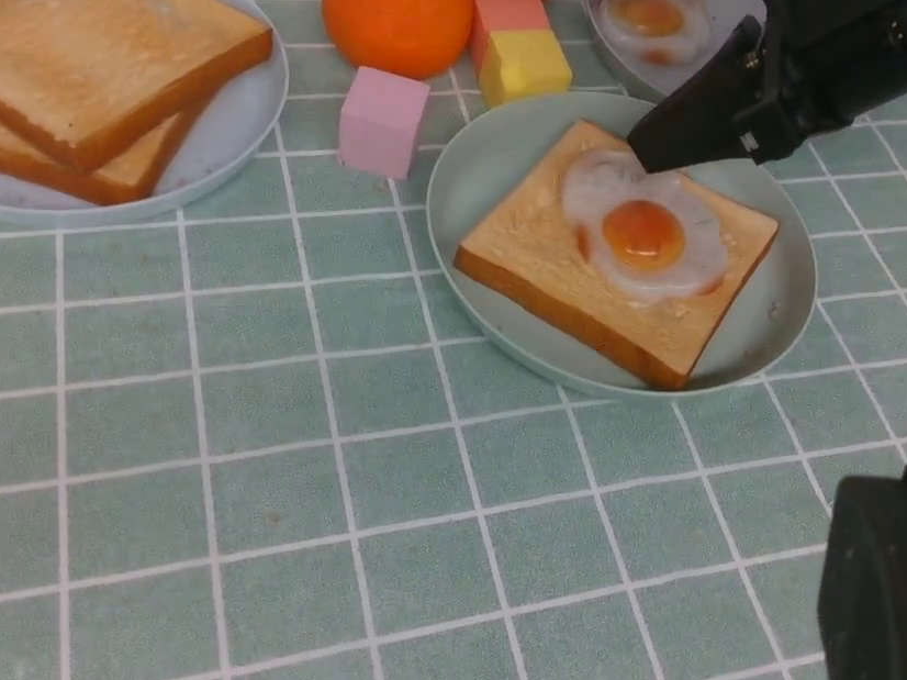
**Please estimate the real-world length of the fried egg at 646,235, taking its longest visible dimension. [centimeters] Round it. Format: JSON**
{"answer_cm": 9}

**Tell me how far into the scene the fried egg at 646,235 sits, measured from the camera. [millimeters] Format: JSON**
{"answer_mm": 447}

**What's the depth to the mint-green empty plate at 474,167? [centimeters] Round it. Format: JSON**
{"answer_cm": 50}

